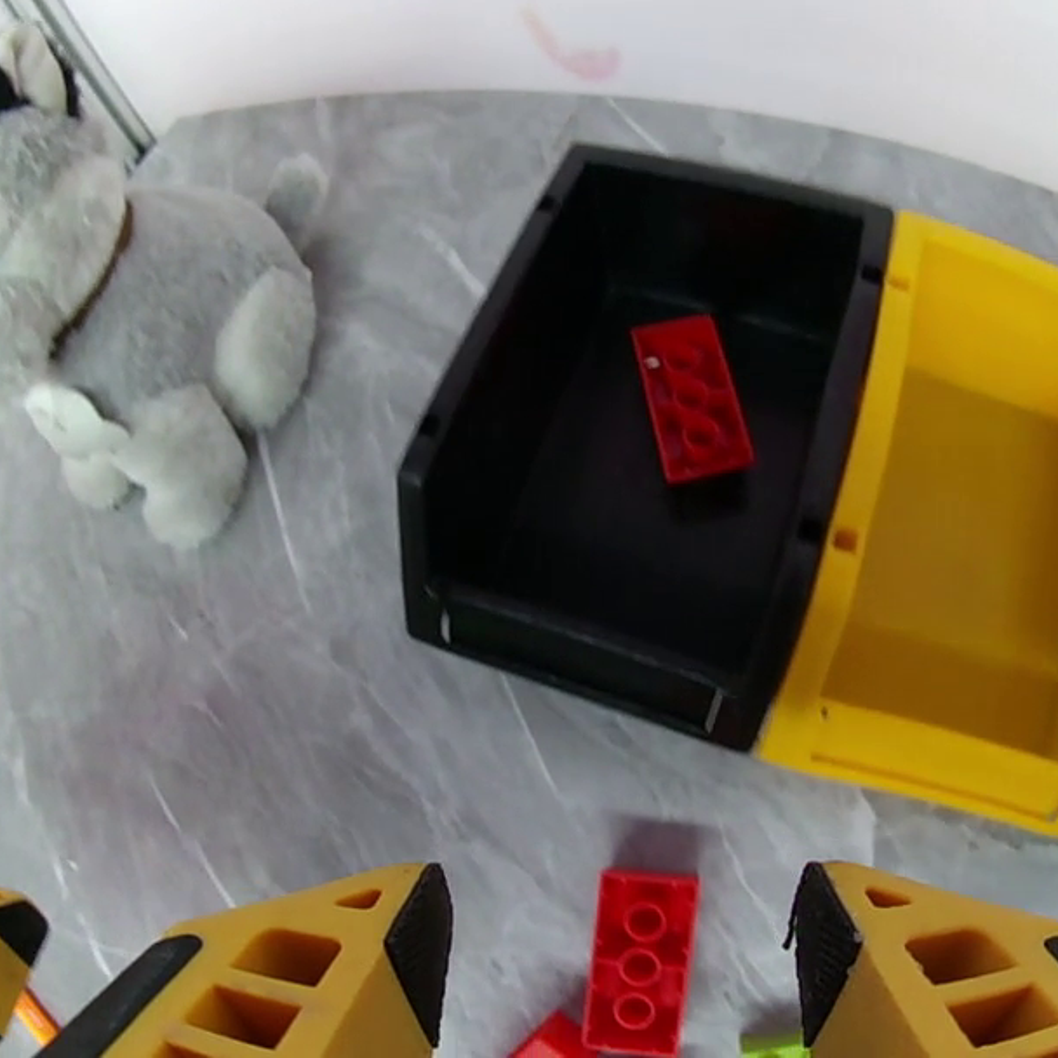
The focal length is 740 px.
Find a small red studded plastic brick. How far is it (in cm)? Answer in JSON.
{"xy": [691, 399], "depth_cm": 26.3}
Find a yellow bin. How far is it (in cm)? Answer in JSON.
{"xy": [991, 663], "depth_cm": 24.0}
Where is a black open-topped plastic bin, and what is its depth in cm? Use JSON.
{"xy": [651, 597], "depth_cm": 26.3}
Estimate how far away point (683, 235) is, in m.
0.262
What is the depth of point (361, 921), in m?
0.071
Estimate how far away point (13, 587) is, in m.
0.302
